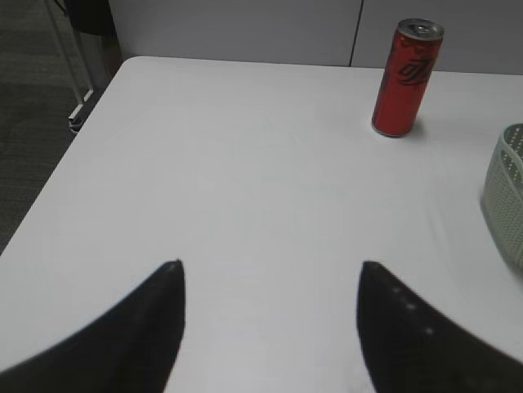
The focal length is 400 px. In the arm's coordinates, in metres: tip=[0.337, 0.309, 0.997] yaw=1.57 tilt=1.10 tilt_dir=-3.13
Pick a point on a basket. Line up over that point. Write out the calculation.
Basket: pixel (503, 183)
Spot straight below the gripper: below the image
Offset right in the image ≈ 0.227 m
Offset up in the image ≈ 0.207 m
Image right, in the arm's axes = (cos(yaw), sin(yaw)) = (cos(1.57), sin(1.57)) = (0.001, 1.000)
Image up, in the arm's axes = (-sin(yaw), cos(yaw)) = (-1.000, 0.001)
Move = offset right · image right + offset up · image up = 0.227 · (0.001, 1.000) + 0.207 · (-1.000, 0.001) = (-0.207, 0.227) m
New position = tip + move = (0.337, 0.309) + (-0.207, 0.227) = (0.130, 0.536) m
Length of the move = √((-0.207)² + 0.227²) = 0.307 m
Lined up before the move (within 0.02 m)? 0.307 ≥ 0.02, so no
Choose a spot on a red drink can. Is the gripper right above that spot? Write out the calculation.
Red drink can: pixel (418, 37)
Spot straight below the gripper: below the image
Offset right in the image ≈ 0.168 m
Offset up in the image ≈ 0.371 m
Image right, in the arm's axes = (cos(yaw), sin(yaw)) = (cos(1.57), sin(1.57)) = (0.001, 1.000)
Image up, in the arm's axes = (-sin(yaw), cos(yaw)) = (-1.000, 0.001)
Move = offset right · image right + offset up · image up = 0.168 · (0.001, 1.000) + 0.371 · (-1.000, 0.001) = (-0.371, 0.168) m
New position = tip + move = (0.337, 0.309) + (-0.371, 0.168) = (-0.034, 0.477) m
Length of the move = √((-0.371)² + 0.168²) = 0.407 m
Lined up (within 0.02 m)? 0.407 ≥ 0.02, so no
